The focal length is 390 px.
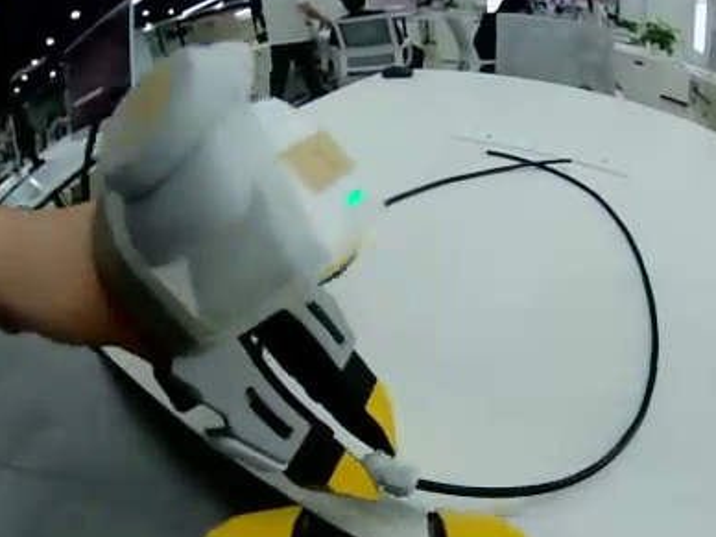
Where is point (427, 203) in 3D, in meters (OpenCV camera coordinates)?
(0.080, -0.077, 0.450)

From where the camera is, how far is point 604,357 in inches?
9.79

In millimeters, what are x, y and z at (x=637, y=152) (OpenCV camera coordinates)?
(483, -234, 542)

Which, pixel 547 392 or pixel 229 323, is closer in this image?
pixel 229 323

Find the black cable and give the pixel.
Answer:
(654, 318)

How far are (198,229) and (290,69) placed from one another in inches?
173.61

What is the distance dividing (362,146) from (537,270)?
391mm

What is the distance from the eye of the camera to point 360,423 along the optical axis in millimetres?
183

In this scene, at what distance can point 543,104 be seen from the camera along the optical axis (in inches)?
30.09

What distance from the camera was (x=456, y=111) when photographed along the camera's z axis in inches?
28.83

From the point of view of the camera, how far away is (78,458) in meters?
0.245

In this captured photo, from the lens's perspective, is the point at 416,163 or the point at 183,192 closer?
the point at 183,192

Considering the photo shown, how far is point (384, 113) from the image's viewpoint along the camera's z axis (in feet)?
2.538

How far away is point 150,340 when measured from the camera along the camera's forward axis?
0.391ft

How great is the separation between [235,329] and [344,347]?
0.282 ft

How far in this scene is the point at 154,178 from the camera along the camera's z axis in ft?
0.266

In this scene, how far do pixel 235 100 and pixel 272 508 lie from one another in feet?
0.737

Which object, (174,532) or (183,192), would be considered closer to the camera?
(183,192)
